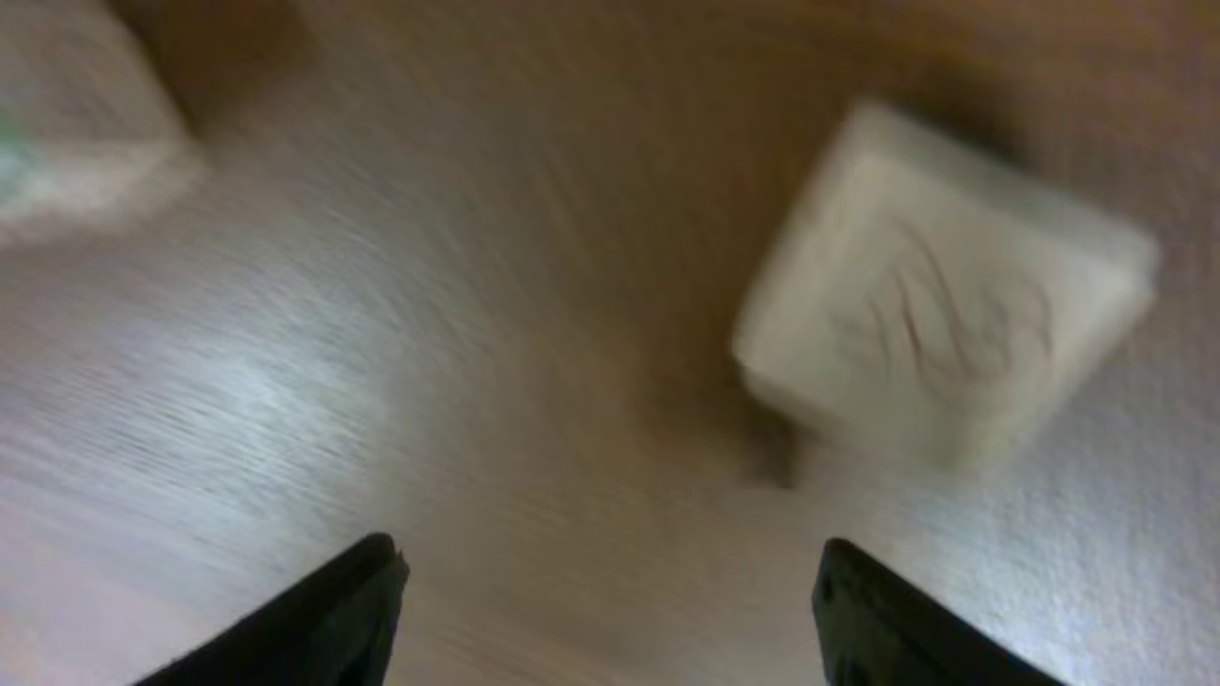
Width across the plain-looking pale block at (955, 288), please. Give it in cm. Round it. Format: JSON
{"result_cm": 5}
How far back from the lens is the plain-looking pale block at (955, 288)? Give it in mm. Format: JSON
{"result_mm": 91}
